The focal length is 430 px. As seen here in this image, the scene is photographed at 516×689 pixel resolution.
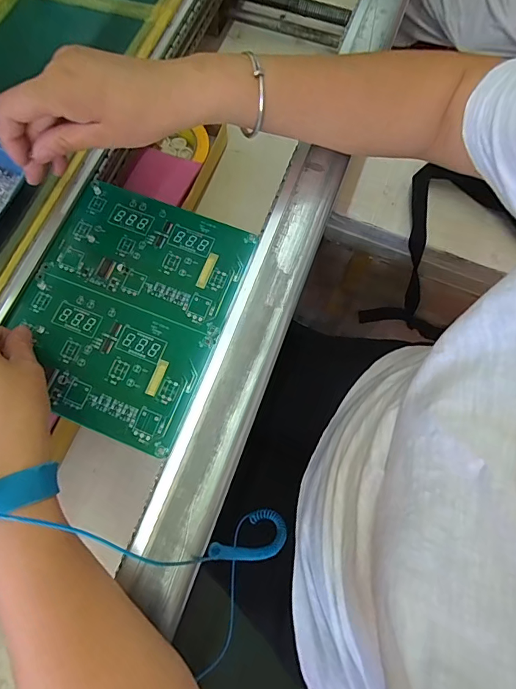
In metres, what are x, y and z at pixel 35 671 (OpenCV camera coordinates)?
(-0.117, 0.168, 0.231)

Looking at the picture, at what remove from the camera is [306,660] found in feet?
1.382

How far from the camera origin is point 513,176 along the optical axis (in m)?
0.313

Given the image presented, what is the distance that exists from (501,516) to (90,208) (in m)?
0.383

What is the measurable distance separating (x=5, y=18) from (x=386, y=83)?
46.6 centimetres

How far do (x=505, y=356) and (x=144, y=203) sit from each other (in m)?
0.317

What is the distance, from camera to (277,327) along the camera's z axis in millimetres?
342

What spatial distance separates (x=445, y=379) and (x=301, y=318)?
80.5 centimetres

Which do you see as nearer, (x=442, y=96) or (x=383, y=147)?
(x=442, y=96)

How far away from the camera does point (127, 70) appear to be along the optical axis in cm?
26.9

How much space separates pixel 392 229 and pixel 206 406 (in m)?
0.432

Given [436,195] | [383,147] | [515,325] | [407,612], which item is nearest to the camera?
[407,612]

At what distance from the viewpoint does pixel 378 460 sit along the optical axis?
1.145ft

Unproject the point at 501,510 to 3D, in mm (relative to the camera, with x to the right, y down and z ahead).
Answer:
(124, 83, 236)

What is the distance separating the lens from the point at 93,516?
1.348 feet

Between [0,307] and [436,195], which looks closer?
[0,307]

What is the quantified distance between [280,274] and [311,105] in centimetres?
13.4

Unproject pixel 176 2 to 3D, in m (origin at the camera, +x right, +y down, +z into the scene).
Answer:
(-0.094, -0.391, 0.445)

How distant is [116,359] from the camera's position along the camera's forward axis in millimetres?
344

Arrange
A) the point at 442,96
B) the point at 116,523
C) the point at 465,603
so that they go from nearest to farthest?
the point at 465,603, the point at 442,96, the point at 116,523

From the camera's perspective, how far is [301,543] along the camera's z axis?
1.445ft

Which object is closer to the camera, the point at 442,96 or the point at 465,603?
the point at 465,603

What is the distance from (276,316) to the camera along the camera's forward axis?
0.345 m
